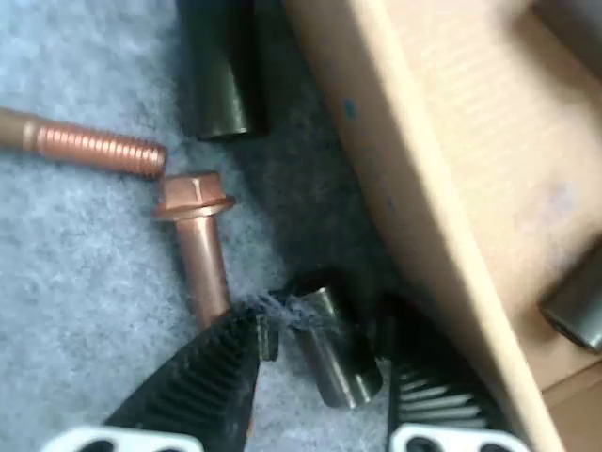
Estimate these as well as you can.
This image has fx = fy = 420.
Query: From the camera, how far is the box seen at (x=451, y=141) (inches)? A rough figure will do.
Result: 4
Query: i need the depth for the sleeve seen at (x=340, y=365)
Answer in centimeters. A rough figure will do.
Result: 11
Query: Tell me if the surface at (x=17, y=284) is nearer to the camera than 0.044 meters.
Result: No.
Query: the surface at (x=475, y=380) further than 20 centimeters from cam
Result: No.
